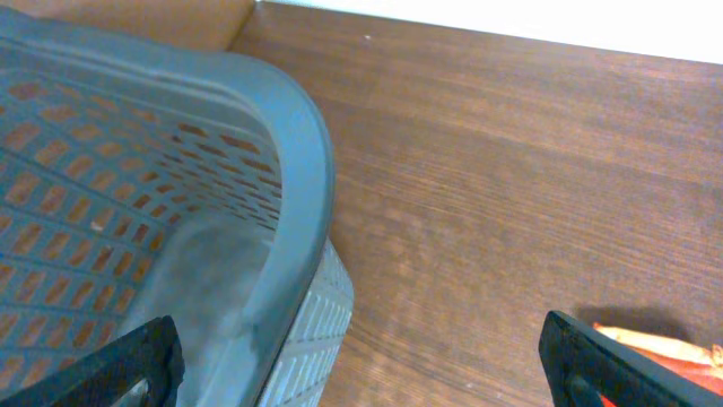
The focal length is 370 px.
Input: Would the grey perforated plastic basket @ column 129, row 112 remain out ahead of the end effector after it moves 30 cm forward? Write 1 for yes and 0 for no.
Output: 0
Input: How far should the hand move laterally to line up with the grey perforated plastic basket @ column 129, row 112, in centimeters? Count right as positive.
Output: -14.7
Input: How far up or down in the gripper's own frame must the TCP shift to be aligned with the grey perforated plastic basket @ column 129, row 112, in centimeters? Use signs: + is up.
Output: 2.3
